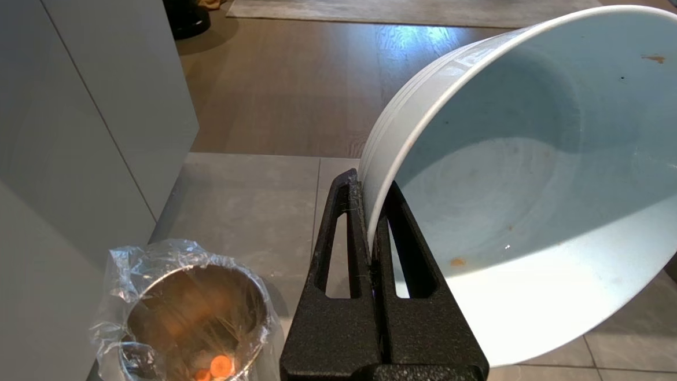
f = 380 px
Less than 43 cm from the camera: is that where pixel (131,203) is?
no
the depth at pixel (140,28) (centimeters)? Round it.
71 cm
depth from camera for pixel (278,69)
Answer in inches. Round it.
56 in
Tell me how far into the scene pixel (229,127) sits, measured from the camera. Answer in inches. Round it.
47 in
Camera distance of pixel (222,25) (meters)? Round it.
1.63 m
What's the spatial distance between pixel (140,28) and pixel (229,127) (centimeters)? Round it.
49 cm
